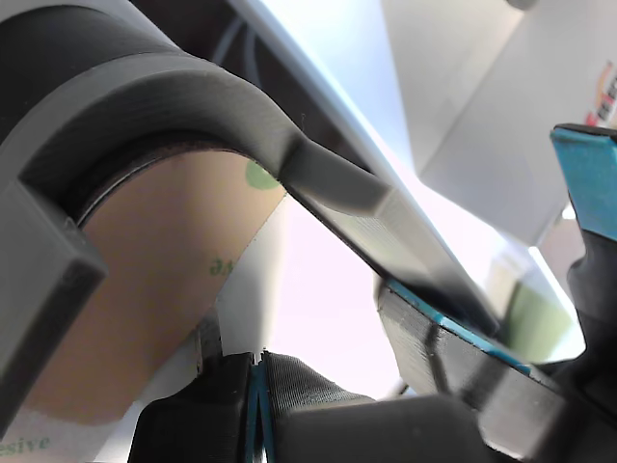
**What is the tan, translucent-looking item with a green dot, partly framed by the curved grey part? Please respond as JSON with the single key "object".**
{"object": "apparently a roll of adhesive tape"}

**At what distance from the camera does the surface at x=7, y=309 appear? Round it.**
7 cm.

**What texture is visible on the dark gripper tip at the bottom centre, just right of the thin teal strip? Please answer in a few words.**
Fine parallel ridges.

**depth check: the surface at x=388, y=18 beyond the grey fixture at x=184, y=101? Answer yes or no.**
Yes.

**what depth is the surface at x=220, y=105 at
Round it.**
10 cm.

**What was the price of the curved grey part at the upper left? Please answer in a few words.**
Cannot be determined from the photo.

